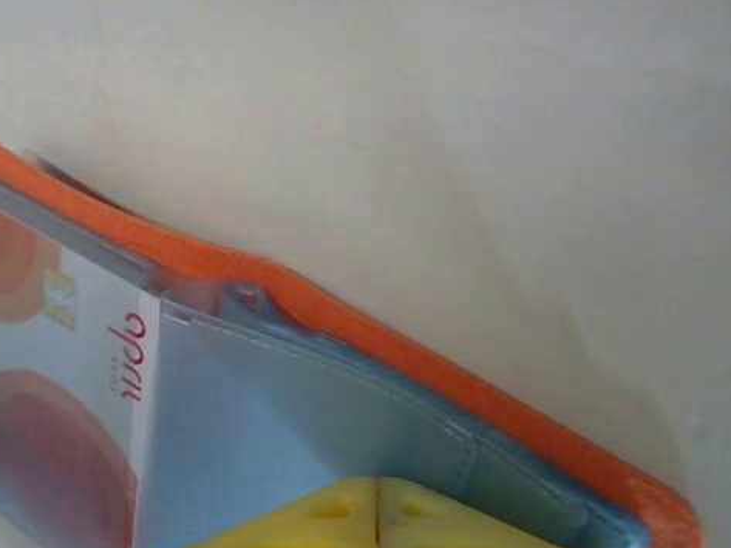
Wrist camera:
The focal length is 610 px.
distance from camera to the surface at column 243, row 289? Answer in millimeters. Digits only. 102
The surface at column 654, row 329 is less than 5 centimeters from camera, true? no
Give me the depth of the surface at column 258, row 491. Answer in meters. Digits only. 0.103
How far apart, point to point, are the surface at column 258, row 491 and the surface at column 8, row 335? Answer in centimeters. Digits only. 6.8
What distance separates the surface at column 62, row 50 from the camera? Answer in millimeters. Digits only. 121
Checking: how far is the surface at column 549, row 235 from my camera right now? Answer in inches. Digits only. 2.9
